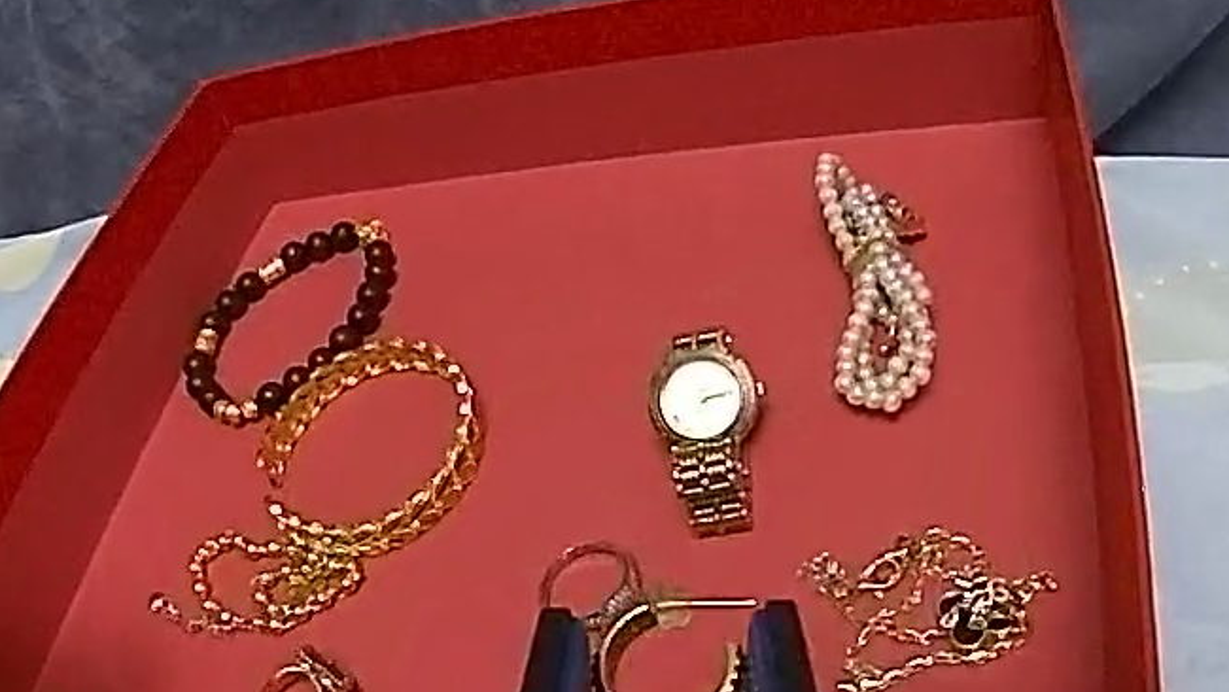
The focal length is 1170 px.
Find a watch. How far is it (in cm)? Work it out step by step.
Position in the image: (709, 401)
Opposite edges: (706, 329), (706, 534)
Span in the image = 534 - 329 = 205 px
Actual span ≈ 4.2 cm
Distance = focal length · actual span / span in the image = 1170 · 4.2 / 205 = 24.0 cm
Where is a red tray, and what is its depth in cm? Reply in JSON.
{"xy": [592, 180], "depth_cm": 31.2}
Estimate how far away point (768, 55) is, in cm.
28.6
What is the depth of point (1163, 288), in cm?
24.1
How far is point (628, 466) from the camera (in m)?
0.245
